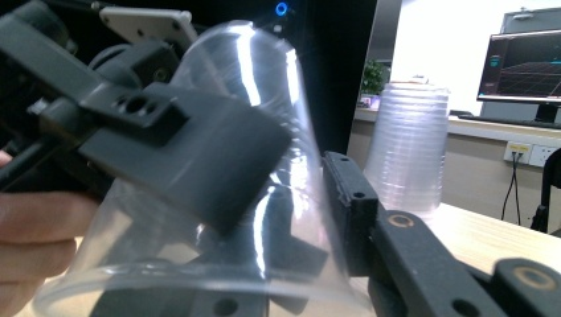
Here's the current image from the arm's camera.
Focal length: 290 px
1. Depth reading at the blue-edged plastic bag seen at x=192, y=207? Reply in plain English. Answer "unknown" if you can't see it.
unknown
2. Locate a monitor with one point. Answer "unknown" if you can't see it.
x=523, y=65
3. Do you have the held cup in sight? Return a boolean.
true
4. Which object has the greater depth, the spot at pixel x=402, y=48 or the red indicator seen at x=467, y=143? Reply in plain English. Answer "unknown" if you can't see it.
unknown
